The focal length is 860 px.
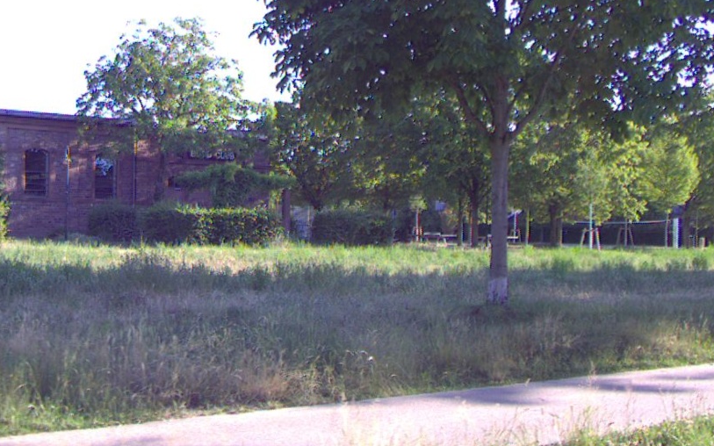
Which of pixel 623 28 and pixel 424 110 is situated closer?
pixel 623 28

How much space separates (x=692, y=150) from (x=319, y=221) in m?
32.4

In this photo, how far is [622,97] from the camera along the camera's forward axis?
42.6ft

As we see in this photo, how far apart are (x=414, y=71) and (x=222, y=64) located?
38.2 meters

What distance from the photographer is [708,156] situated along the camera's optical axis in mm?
61159

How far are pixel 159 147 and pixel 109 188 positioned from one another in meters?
6.37

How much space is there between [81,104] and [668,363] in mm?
41271

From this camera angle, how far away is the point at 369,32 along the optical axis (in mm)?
11986

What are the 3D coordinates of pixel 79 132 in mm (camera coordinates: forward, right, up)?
(47248, -15667, 5016)

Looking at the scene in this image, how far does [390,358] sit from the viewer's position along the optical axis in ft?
26.8

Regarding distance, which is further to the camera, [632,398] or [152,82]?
[152,82]

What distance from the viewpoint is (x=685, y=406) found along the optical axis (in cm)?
650

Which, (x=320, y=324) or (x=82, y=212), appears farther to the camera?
(x=82, y=212)

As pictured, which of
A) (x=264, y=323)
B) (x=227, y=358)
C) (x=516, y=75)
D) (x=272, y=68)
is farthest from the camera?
(x=516, y=75)

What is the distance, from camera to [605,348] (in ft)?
32.2

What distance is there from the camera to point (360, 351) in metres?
7.80

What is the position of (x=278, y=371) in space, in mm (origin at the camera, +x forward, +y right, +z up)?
(7166, -652, -1180)

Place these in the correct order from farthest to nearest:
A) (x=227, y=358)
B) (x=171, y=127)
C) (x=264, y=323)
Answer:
(x=171, y=127), (x=264, y=323), (x=227, y=358)

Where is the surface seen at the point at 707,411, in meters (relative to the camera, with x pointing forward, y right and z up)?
(6.73, 2.39, -1.27)

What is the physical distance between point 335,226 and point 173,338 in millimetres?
34105

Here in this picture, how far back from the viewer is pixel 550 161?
47236 millimetres

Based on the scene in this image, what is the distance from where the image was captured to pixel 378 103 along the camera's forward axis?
13.1 m

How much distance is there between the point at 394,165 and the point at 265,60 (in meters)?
46.8
